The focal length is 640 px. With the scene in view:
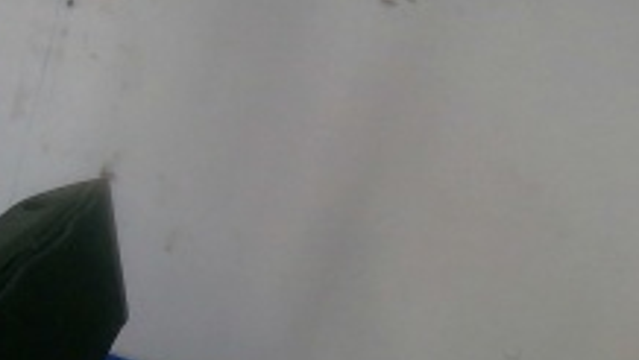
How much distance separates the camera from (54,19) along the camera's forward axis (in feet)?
0.925

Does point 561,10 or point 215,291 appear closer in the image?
point 561,10

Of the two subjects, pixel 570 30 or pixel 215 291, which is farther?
pixel 215 291

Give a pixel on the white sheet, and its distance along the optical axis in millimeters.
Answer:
(385, 127), 271 millimeters

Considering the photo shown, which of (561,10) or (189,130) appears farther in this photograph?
(189,130)

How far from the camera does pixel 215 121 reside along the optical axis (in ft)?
0.915

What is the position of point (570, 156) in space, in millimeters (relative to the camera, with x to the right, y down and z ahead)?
(106, -10, 264)

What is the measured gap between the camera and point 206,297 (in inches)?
11.33

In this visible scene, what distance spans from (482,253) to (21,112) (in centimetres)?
21.2

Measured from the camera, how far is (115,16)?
27.9 cm

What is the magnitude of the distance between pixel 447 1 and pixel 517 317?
0.139m

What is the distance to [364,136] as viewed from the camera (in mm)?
272

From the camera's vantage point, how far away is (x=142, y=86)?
0.281m

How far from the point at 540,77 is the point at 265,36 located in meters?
0.117

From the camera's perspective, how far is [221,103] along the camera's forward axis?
0.911 feet

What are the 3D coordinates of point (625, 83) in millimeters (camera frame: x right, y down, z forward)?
(127, -40, 258)

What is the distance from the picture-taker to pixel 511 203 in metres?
0.269

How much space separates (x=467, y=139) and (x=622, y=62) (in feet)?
0.232
